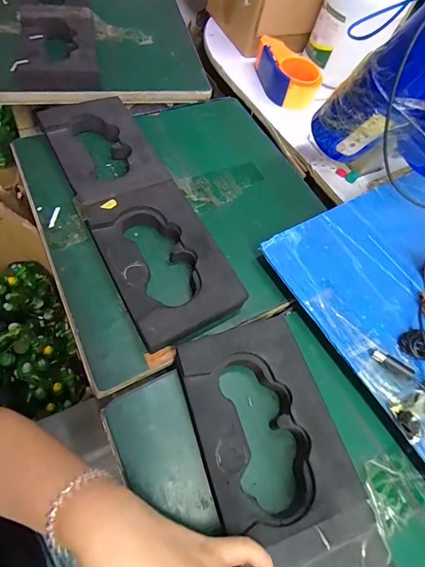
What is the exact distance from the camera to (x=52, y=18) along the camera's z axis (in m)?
0.61

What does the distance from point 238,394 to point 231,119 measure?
1.505 feet

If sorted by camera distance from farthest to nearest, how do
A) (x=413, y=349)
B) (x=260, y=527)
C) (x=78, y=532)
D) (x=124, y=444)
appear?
(x=413, y=349) > (x=124, y=444) > (x=260, y=527) > (x=78, y=532)

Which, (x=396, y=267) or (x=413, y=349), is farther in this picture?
(x=396, y=267)

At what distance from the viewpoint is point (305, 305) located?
1.320ft

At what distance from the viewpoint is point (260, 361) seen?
36.0 cm

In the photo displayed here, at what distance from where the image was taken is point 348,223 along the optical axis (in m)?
0.46

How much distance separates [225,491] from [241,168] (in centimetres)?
43.0

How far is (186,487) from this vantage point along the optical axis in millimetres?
331

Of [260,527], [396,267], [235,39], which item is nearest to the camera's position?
[260,527]

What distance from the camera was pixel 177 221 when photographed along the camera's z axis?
42.0 centimetres

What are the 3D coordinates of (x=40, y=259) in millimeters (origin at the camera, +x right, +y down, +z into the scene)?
(-542, -81, 1040)

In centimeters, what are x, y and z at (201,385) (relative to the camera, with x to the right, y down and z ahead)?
(-1.2, 10.0, 34.5)

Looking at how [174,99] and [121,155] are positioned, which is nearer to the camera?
[121,155]

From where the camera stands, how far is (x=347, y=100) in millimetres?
417

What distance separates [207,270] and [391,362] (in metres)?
0.22

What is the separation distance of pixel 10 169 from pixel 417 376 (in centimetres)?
122.5

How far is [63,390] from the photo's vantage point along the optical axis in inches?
36.64

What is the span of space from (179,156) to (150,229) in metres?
0.16

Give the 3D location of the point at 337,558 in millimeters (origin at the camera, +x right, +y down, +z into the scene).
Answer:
(102, 221, 297)

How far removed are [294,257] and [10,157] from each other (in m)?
1.03

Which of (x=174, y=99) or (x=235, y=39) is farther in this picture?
(x=235, y=39)

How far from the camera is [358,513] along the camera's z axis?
0.31 metres
